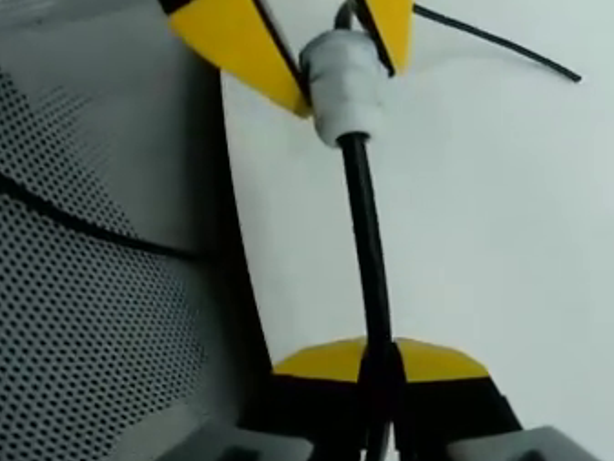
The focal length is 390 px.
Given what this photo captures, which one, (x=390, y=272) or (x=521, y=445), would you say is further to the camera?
(x=390, y=272)

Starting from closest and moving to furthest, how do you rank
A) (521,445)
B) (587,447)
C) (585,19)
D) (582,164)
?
(521,445) < (587,447) < (582,164) < (585,19)

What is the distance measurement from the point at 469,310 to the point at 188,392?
15.8 centimetres

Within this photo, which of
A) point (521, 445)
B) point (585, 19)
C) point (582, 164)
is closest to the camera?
point (521, 445)

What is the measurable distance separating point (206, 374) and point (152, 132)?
141 mm

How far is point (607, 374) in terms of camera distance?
183 mm

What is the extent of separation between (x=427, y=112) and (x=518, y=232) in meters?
0.097

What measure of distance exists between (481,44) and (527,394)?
25.4cm

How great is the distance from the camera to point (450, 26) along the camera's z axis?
25.2cm

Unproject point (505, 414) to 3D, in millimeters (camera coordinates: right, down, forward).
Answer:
(39, 41, 68)

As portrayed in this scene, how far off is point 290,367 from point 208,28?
0.283 feet

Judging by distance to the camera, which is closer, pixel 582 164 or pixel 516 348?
pixel 516 348

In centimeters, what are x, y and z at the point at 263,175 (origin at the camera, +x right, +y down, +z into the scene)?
(-2.5, -3.0, 21.5)

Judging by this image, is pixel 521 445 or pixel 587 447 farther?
pixel 587 447

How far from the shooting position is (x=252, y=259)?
7.95 inches

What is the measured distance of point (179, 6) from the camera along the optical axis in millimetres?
78

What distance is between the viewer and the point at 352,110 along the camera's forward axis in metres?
0.088

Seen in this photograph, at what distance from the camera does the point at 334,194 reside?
214 millimetres

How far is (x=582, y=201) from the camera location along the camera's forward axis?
21.6cm

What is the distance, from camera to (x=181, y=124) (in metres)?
0.225

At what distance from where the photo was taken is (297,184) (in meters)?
0.214

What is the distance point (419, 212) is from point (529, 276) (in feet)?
0.258

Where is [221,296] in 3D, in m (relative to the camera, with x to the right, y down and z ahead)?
(-0.047, 0.036, 0.204)
